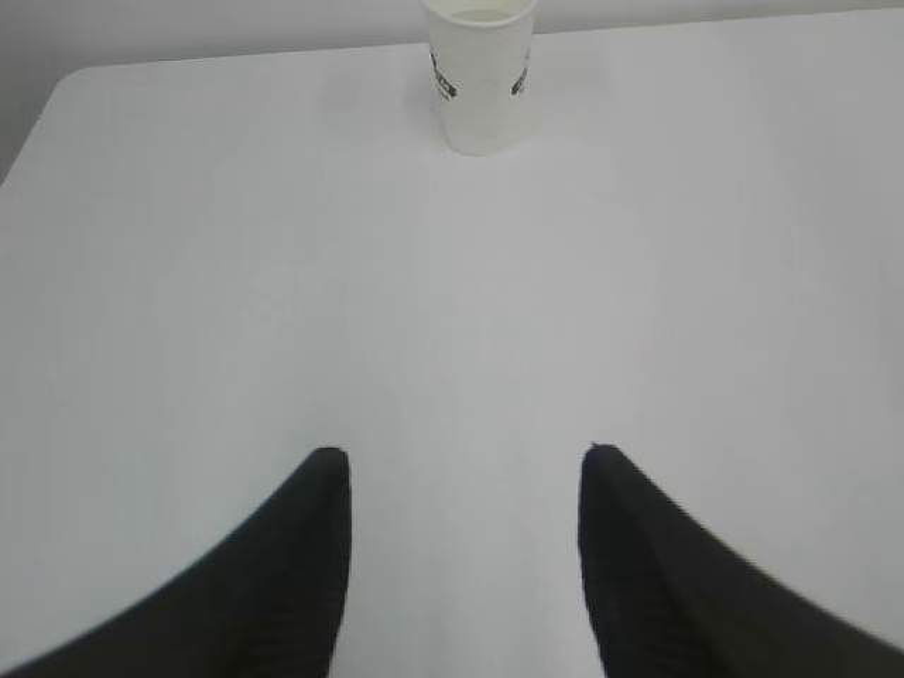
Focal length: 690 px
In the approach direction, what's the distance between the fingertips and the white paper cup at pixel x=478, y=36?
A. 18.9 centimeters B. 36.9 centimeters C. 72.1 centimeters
B

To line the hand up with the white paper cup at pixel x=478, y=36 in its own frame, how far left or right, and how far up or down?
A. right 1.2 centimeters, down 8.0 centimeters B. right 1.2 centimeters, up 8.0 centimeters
B

